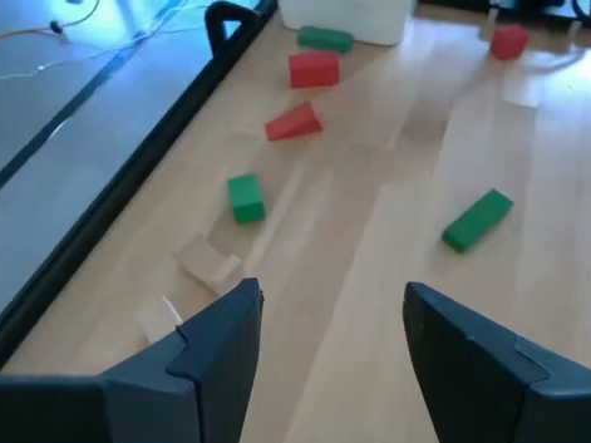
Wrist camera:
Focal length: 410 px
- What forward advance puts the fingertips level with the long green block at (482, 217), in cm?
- 26.9 centimeters
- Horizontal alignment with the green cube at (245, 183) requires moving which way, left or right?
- Left
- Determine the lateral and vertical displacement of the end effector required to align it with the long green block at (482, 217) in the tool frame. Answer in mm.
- Right 164 millimeters, down 64 millimeters
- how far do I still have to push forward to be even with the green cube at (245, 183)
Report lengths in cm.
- 31.5 centimeters
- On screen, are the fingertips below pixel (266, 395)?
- No
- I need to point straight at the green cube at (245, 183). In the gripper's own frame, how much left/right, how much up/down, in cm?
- Left 6.5 centimeters, down 4.3 centimeters
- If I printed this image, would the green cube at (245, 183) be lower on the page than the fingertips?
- No
